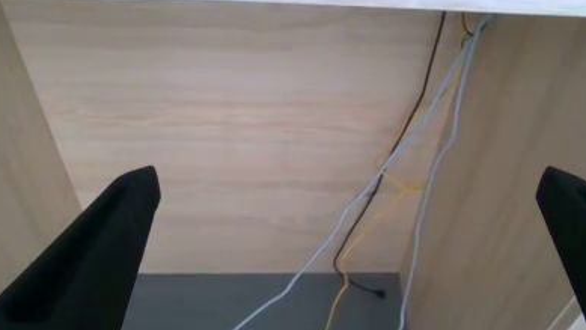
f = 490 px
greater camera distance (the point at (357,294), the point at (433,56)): the point at (357,294)
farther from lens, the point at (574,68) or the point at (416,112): the point at (416,112)
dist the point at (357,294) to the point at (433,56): 619 mm
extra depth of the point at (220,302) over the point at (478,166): 394 mm
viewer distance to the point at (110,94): 883 mm
